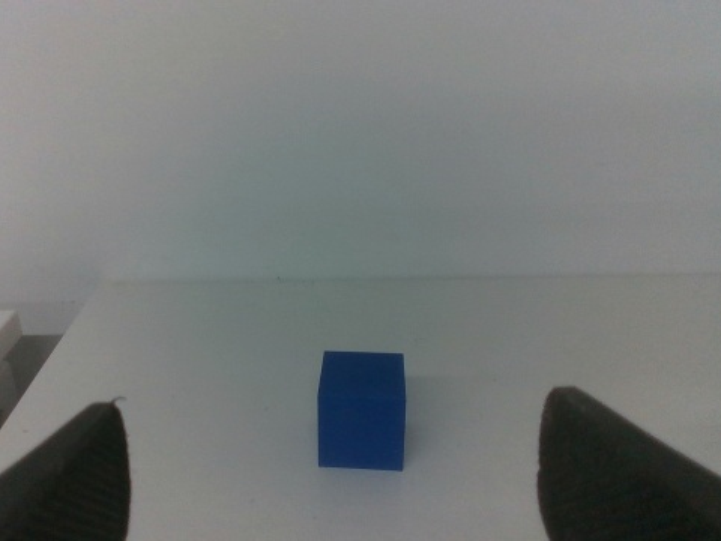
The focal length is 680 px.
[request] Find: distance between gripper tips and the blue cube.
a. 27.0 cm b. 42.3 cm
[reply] a
